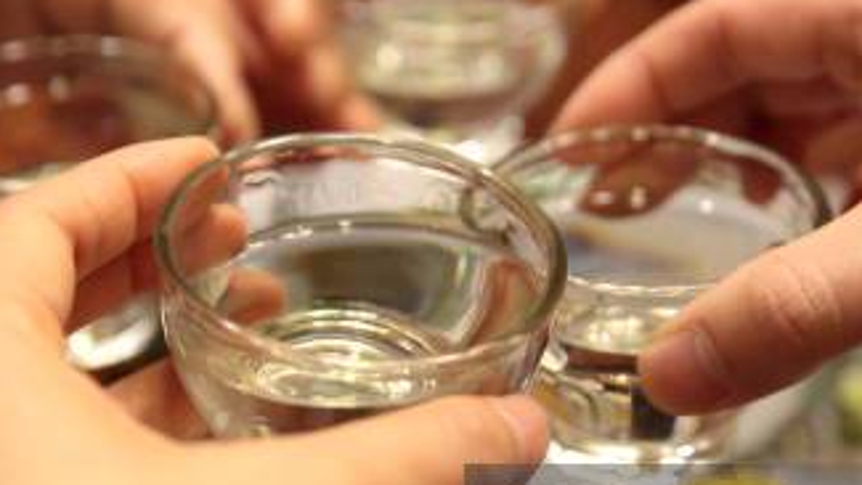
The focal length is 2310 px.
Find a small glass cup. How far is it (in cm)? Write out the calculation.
Position in the image: (348, 279)
Endpoints: (163, 295), (560, 269)
Apparent span = sqrt((560 - 163)^2 + (295 - 269)^2) = 398 px
Real span: about 6.3 cm
Depth = focal length * real span / apparent span = 2310 * 6.3 / 398 = 36.6 cm
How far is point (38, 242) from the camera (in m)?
0.337
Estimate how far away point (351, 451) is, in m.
0.311
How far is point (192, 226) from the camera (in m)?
0.356
